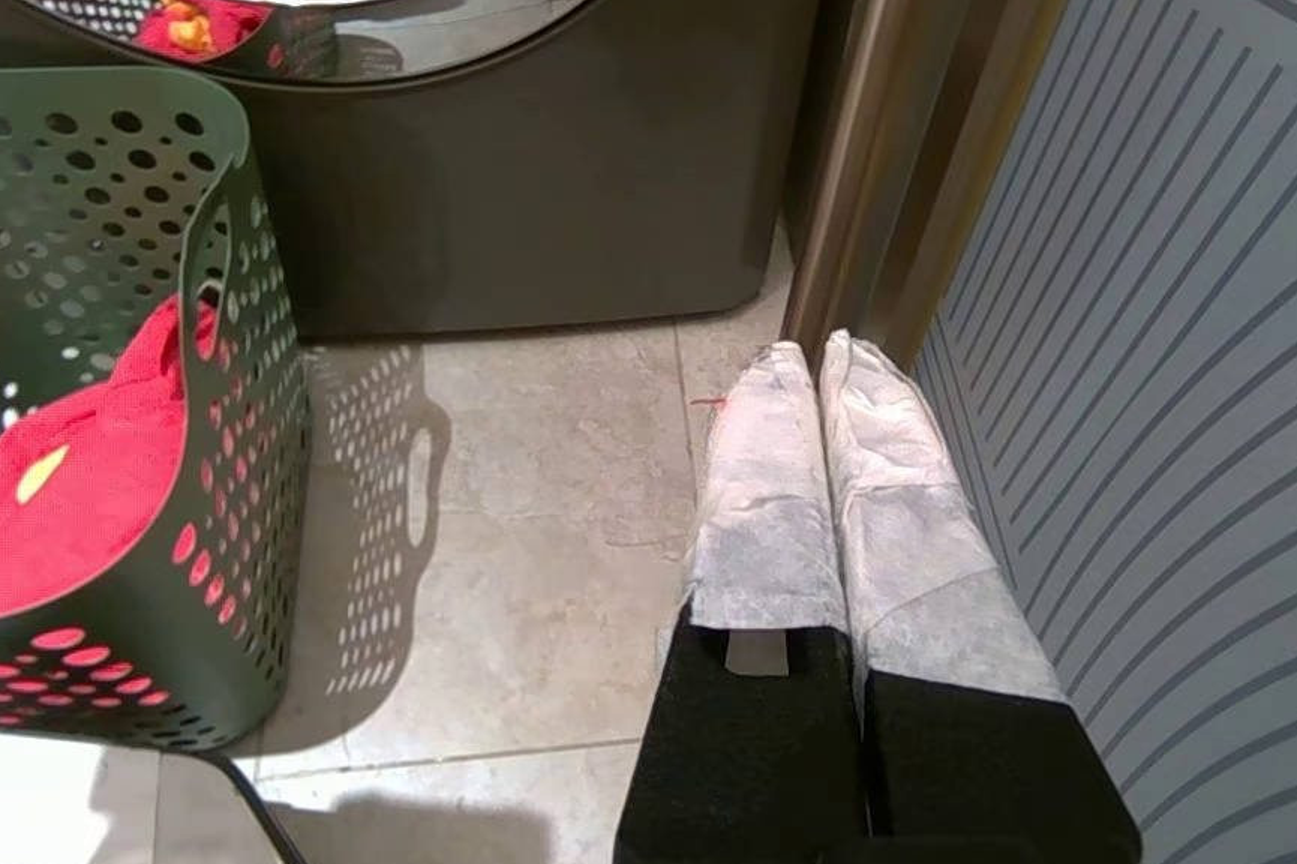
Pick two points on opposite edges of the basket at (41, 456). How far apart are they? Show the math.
Physical span ~ 40.6 cm
Edge pixels: (41, 69), (41, 732)
Apparent span = 732 - 69 = 663 px
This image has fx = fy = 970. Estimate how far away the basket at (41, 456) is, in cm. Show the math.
Depth = focal length * physical span / apparent span = 970 * 40.6 / 663 = 59.4 cm
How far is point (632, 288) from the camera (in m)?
0.868
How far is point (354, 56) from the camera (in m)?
0.633
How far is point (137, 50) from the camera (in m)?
0.615
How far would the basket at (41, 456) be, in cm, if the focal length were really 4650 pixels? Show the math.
Depth = focal length * physical span / apparent span = 4650 * 40.6 / 663 = 284.8 cm
